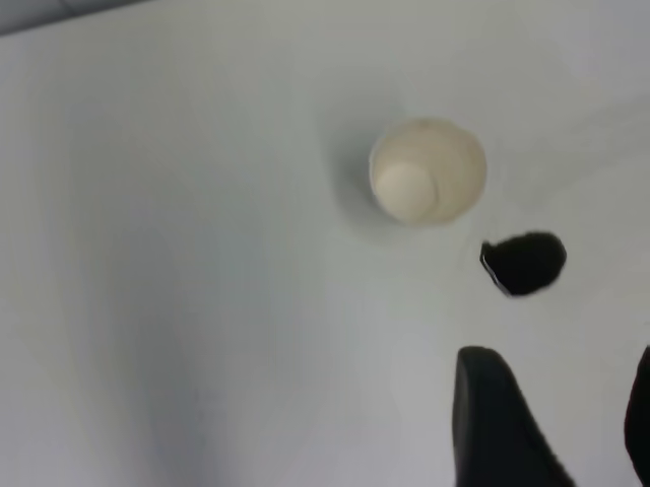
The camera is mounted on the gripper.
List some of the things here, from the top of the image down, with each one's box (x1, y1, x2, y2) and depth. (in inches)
1. white cup: [370, 118, 486, 226], 22.7 in
2. black plastic object: [480, 232, 567, 296], 22.7 in

